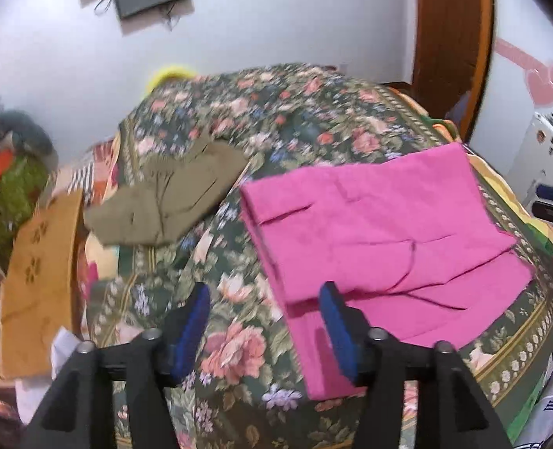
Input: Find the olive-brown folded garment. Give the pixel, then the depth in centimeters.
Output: x=170, y=201, 41.4 centimetres
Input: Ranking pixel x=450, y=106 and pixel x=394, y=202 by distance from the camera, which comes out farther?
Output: That would be pixel x=450, y=106.
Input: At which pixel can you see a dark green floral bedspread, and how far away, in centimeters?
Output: x=248, y=139, 39.3 centimetres
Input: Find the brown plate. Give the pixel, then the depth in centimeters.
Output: I can't find the brown plate in this picture.
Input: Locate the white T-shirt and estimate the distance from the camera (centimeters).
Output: I can't see the white T-shirt here.
